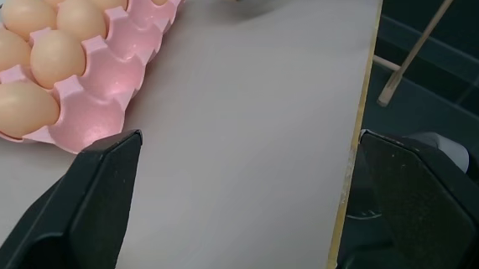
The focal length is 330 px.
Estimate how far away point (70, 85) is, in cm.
23.2
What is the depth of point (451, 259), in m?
0.07
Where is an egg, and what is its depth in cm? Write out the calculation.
Position in the image: (18, 107)
Opposite edges: (10, 83), (31, 132)
Apparent span = √((31 − 10)² + (132 − 83)²) = 53 px
Physical span ≈ 3.6 cm
Distance from the camera = focal length × physical span / apparent span = 330 × 3.6 / 53 = 22.4 cm
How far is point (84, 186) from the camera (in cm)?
6.6
